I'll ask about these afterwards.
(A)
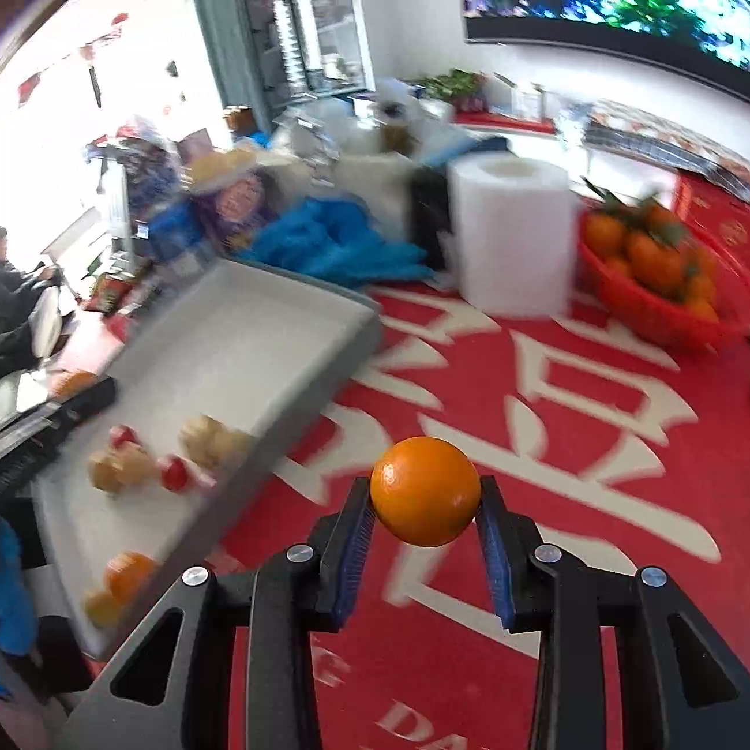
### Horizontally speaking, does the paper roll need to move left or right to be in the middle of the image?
left

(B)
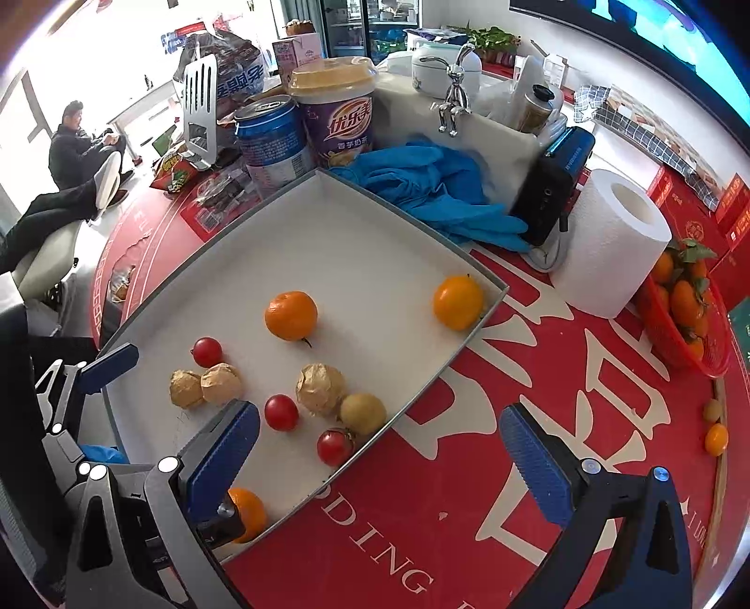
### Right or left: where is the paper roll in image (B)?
right

